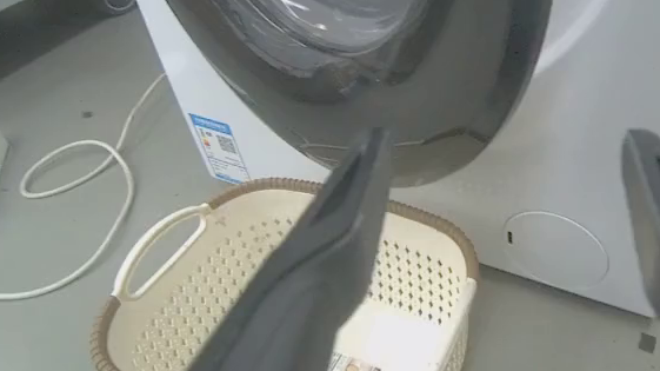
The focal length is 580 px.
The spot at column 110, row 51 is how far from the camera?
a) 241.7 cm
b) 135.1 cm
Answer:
b)
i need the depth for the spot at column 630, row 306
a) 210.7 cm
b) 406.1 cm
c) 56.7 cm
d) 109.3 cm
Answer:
c)
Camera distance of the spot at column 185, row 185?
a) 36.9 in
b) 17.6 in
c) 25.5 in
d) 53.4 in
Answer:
a)
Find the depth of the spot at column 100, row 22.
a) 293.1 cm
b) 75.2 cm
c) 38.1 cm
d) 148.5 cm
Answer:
d)
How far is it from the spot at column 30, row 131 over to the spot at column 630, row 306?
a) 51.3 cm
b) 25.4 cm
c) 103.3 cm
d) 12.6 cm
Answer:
c)
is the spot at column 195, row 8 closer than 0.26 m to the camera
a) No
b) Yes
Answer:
a)
